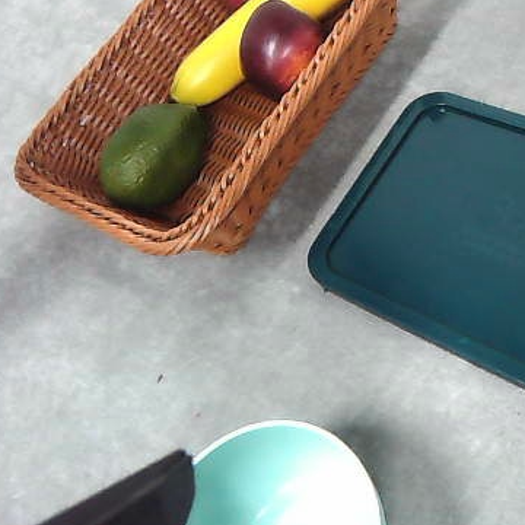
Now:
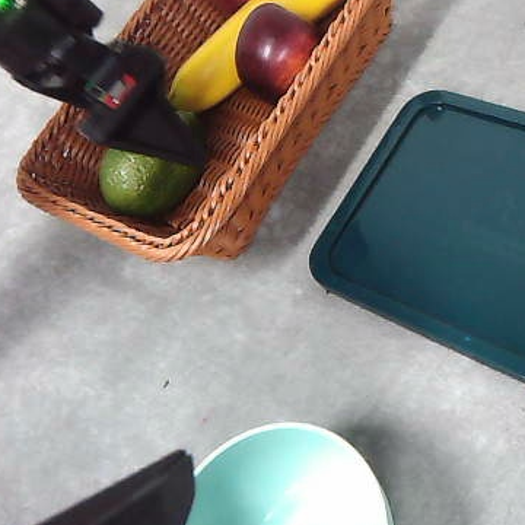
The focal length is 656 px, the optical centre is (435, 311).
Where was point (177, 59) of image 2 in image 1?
[179, 52]
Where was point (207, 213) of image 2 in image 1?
[207, 208]
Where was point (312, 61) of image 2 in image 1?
[317, 59]
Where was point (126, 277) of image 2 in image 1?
[122, 270]
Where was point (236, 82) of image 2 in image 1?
[240, 77]
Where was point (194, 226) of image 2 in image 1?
[193, 221]
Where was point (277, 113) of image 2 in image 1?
[280, 109]
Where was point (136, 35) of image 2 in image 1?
[139, 27]
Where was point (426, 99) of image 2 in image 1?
[429, 101]
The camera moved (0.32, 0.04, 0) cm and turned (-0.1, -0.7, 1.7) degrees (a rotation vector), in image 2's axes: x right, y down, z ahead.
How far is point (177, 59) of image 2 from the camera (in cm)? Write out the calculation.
Same point in image 1: (179, 52)
Lens distortion: small
Without the rotation = (179, 52) rotated by (0.1, 0.7, -1.7) degrees = (180, 59)
Shift in x = 180 - 177 = 3 px, too small to triangulate
Depth ≈ 53.5 cm
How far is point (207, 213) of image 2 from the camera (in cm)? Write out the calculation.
Same point in image 1: (207, 208)
Lens distortion: small
Without the rotation = (207, 208) rotated by (0.1, 0.7, -1.7) degrees = (213, 214)
Shift in x = 213 - 207 = 6 px, too small to triangulate
Depth ≈ 40.1 cm
